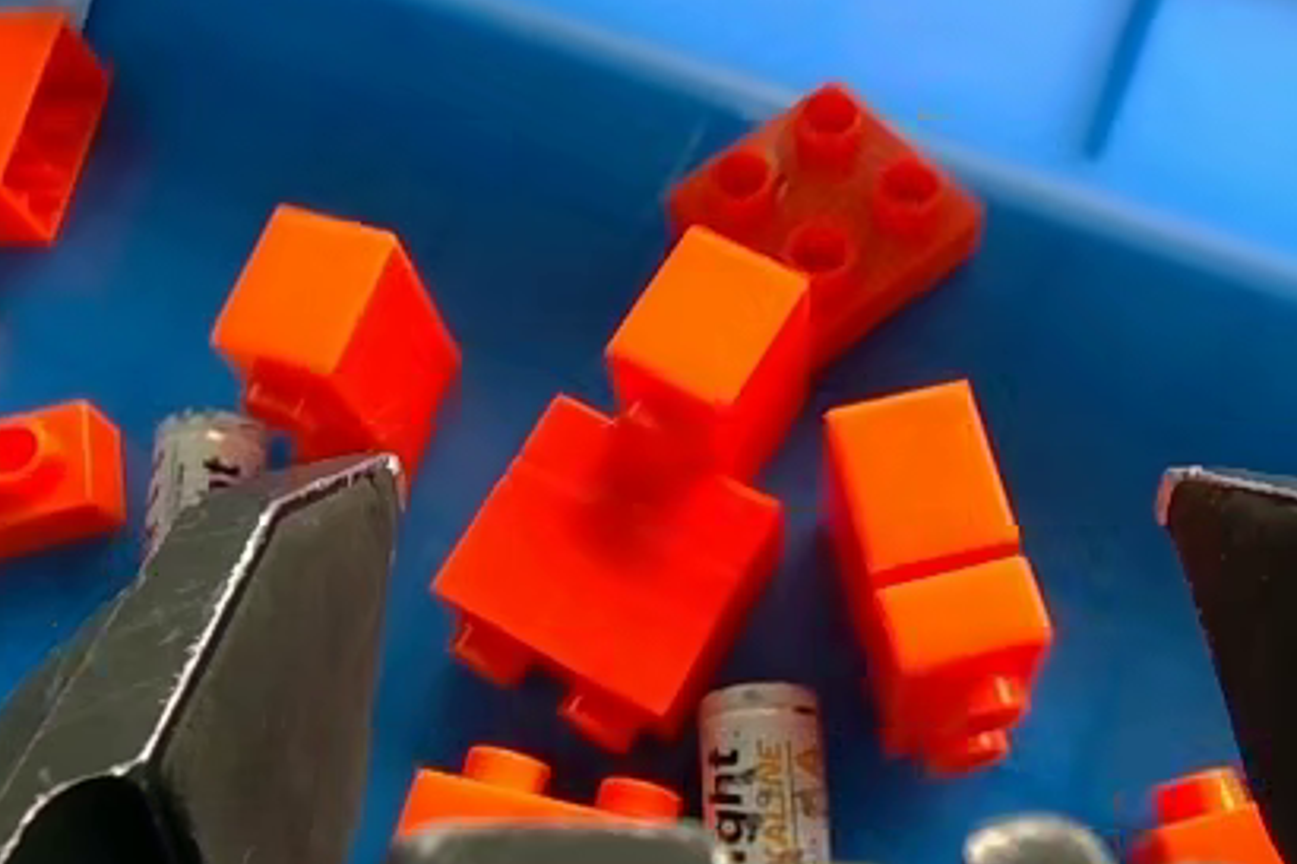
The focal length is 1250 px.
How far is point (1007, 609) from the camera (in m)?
0.120
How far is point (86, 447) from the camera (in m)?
0.154
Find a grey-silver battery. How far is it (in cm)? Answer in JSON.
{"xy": [760, 729], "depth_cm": 13.3}
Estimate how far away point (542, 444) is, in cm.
14.4
